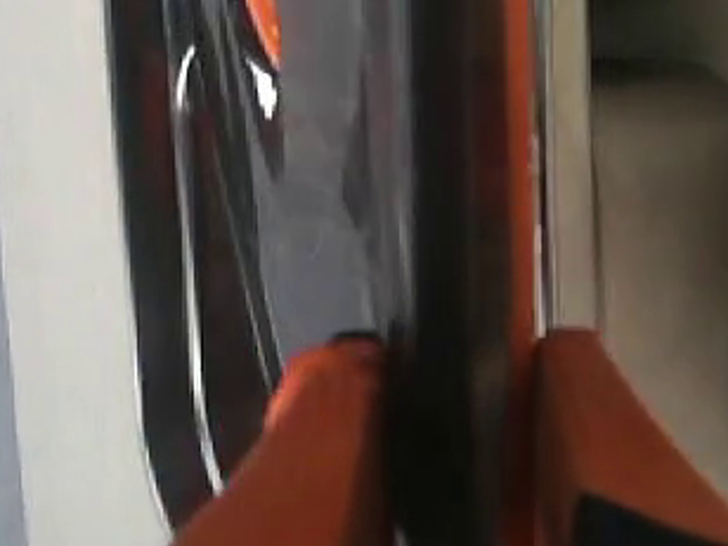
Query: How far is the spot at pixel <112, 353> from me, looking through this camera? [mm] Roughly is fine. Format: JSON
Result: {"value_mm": 495}
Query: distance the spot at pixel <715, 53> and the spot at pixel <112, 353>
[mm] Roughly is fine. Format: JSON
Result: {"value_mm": 343}
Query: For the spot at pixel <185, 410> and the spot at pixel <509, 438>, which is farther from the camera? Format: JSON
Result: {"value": "spot at pixel <185, 410>"}
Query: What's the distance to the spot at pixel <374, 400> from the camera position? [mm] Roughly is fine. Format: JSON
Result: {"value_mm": 102}
